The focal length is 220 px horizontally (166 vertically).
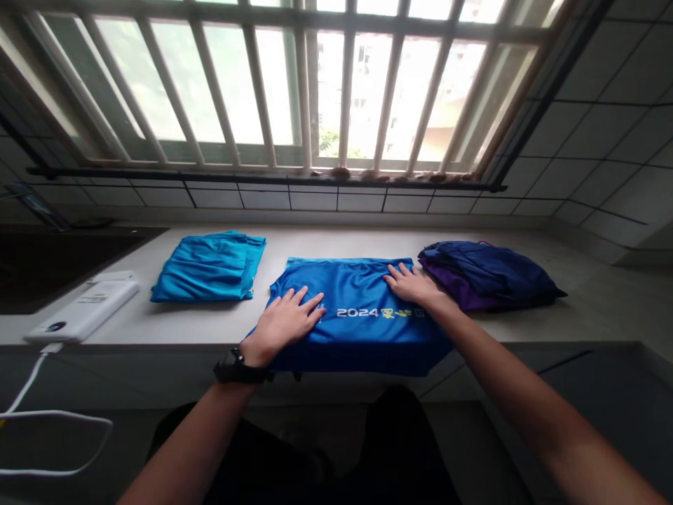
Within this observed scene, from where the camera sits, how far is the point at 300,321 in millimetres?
340

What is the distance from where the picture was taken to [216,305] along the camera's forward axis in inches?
16.20

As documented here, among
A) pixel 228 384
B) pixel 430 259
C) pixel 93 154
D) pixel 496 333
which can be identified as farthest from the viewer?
pixel 93 154

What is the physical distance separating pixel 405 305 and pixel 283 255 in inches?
15.08

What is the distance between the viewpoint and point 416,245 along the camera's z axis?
70.2 cm

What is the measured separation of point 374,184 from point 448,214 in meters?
0.295

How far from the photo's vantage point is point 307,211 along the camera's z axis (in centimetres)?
73.1

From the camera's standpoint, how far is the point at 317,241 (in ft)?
2.355

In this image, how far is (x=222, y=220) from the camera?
0.758 meters

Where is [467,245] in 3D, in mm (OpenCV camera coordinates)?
(299, -20, 496)

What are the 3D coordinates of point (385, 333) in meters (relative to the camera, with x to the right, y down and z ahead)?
(0.081, 0.178, 0.356)

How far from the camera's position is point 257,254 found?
50.3 centimetres

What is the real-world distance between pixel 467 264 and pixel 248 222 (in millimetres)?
674

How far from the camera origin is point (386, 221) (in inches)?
30.05

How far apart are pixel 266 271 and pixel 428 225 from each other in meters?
0.584

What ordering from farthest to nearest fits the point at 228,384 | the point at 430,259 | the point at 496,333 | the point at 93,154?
the point at 93,154
the point at 430,259
the point at 496,333
the point at 228,384

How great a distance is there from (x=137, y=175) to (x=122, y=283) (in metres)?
0.454

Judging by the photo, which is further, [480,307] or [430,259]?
[430,259]

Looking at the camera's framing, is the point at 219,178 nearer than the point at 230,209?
Yes

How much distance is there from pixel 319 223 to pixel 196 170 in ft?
1.308

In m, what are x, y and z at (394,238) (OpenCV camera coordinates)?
(0.195, -0.061, 0.736)

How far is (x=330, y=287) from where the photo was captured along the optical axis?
18.03 inches

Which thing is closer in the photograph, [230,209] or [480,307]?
[480,307]
